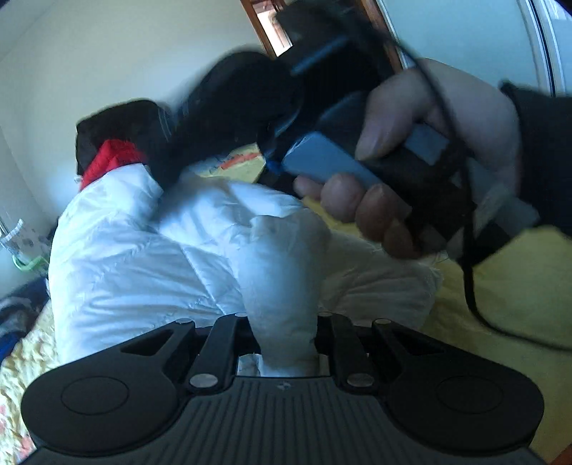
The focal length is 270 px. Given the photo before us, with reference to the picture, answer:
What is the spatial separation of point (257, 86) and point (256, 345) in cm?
9.9

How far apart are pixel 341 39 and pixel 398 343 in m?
0.118

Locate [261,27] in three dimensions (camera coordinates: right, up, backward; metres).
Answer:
(-0.170, 1.689, -1.659)

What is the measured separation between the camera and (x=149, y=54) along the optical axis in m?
1.562

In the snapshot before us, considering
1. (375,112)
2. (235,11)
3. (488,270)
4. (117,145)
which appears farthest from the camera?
(235,11)

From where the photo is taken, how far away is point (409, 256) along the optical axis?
0.112 metres

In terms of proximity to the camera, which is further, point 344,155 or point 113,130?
point 113,130

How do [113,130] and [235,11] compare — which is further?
[235,11]

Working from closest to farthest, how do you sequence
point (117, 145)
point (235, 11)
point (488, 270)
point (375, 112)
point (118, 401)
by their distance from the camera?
point (118, 401), point (375, 112), point (488, 270), point (117, 145), point (235, 11)

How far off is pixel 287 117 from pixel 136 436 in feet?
0.398

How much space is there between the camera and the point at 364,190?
111 mm

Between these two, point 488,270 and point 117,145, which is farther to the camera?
point 117,145

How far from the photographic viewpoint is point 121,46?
1.452 meters

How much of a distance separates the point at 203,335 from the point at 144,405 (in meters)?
0.043

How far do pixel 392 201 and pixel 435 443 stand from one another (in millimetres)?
90

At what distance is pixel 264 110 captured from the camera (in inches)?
4.05

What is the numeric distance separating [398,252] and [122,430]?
0.385ft

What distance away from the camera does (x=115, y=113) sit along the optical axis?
54.85 inches

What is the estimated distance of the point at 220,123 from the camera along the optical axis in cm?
10.3

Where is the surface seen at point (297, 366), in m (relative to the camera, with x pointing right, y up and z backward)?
(0.005, -0.047, -0.091)

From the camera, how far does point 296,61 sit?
9.4cm

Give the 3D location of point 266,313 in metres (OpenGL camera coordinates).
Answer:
(-0.006, -0.027, -0.092)

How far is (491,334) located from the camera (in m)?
0.140
